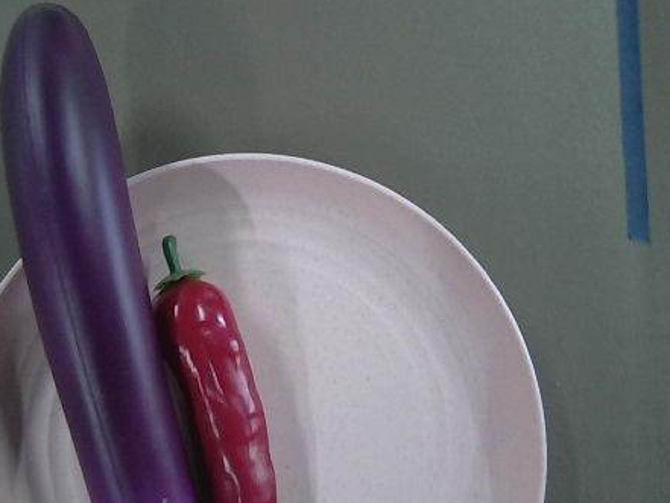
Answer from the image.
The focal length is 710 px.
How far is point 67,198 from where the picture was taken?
about 23.3 centimetres
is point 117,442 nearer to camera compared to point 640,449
yes
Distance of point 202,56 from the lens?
about 32.0 centimetres
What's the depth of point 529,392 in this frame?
about 28.5 centimetres
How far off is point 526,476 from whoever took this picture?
about 28.5 centimetres
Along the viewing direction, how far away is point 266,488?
about 26.3 centimetres
